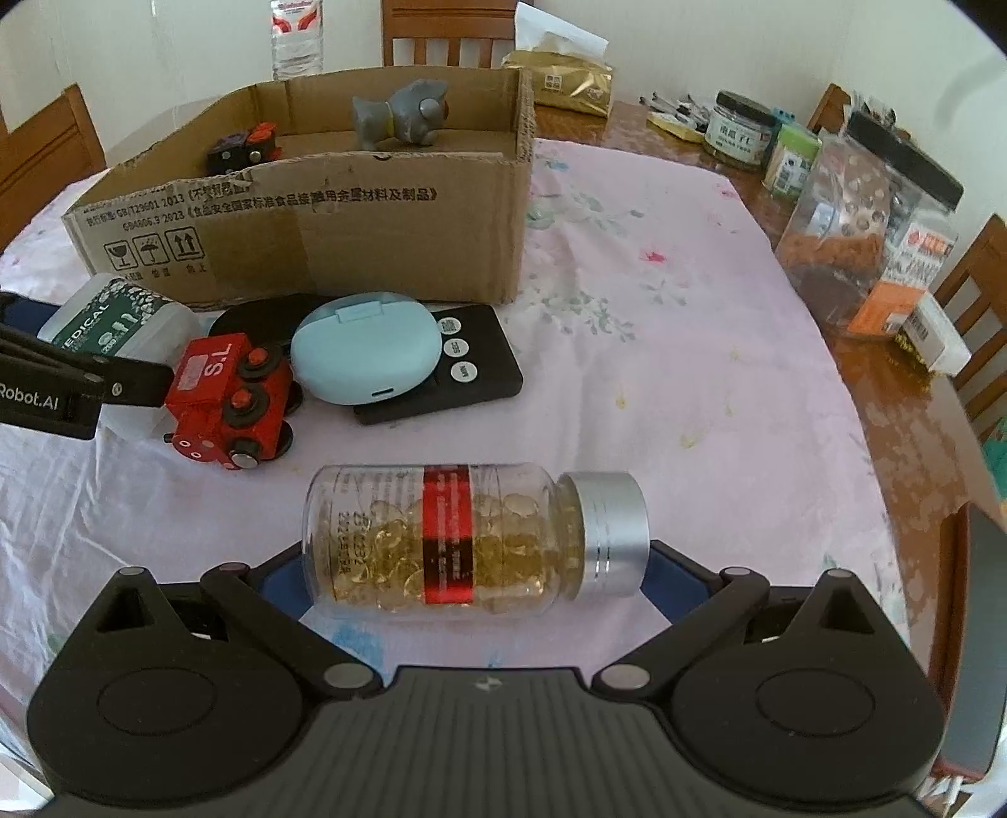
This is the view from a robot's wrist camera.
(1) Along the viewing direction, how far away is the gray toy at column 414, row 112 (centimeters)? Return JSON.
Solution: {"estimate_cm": 27.8}
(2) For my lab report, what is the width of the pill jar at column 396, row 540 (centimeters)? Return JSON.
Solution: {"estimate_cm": 4.1}
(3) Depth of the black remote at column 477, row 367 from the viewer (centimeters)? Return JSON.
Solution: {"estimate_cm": 19.0}
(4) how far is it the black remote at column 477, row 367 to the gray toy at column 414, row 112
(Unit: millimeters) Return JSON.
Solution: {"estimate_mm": 228}
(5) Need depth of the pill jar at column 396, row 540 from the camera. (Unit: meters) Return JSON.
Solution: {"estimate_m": 0.109}
